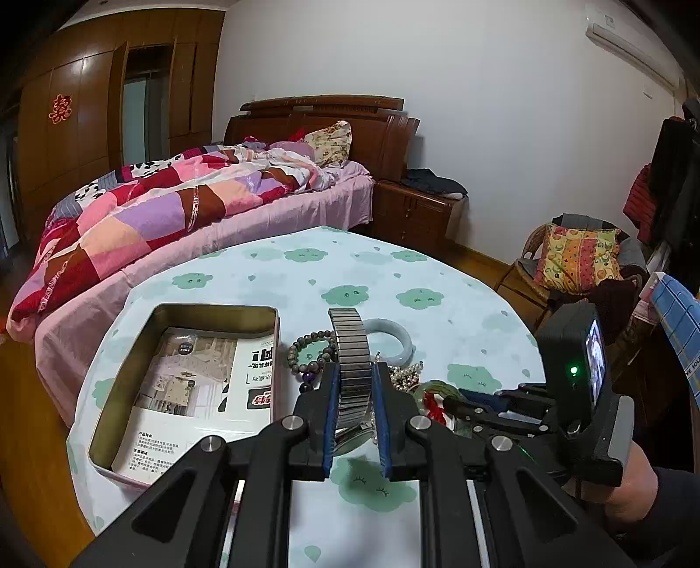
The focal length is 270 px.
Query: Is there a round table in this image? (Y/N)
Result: Y
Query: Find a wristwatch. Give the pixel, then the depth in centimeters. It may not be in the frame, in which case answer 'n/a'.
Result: (350, 345), 12.2 centimeters
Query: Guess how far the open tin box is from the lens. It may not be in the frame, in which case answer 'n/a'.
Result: I'd say 25.9 centimeters.
